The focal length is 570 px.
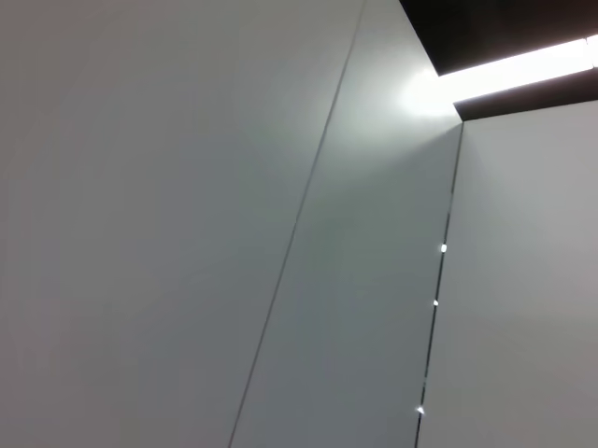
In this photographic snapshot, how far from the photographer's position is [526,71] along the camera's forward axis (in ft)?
8.470

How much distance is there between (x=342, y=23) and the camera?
0.764 metres

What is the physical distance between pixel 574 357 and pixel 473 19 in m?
2.266

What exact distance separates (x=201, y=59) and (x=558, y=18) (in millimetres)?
2464

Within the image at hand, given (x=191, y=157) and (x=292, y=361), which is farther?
(x=292, y=361)

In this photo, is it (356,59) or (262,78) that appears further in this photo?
(356,59)

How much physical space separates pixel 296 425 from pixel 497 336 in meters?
0.406

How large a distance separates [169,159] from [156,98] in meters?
0.053

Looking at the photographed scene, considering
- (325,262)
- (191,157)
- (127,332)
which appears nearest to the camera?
(127,332)

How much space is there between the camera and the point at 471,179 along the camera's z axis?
3.474 feet

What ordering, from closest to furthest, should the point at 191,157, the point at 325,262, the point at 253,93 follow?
the point at 191,157 → the point at 253,93 → the point at 325,262

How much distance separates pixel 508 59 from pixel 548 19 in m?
0.228

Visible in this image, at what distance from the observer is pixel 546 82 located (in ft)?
8.927

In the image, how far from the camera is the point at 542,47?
264.8 cm

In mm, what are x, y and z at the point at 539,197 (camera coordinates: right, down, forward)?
(410, -48, 955)

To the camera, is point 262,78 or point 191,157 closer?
point 191,157

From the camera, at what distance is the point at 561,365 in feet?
2.658

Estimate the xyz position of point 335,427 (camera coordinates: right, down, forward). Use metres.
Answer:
(0.052, 0.242, 0.689)

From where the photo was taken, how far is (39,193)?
1.335ft

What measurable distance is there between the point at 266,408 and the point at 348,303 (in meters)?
0.195

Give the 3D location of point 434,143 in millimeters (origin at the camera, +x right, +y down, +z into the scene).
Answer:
(249, -146, 1002)

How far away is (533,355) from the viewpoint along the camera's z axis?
839 millimetres

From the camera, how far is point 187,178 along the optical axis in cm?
52.0
